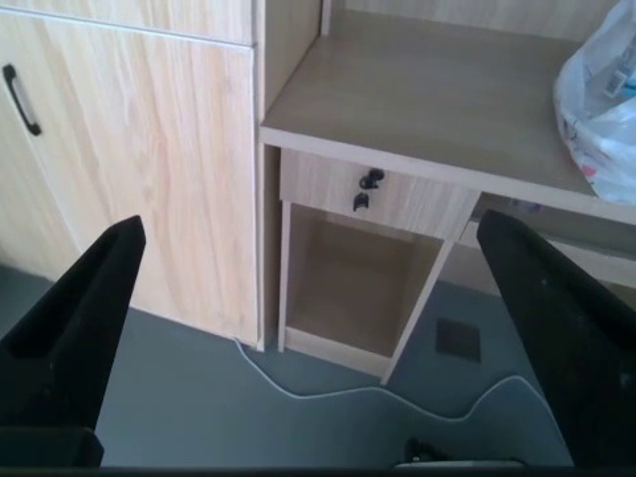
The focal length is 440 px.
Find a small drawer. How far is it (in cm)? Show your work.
Pixel: (420, 206)
Edges: (281, 175), (469, 216)
Span in the image = sqrt((469 - 281)**2 + (216 - 175)**2) = 192 px
Actual span ~ 26.4 cm
Distance from the camera = focal length * actual span / span in the image = 440 * 26.4 / 192 = 60.5 cm
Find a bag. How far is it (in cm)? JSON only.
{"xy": [630, 138], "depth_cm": 45.7}
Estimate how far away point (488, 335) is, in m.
1.065
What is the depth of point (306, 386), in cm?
98.6
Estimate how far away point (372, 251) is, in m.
1.090
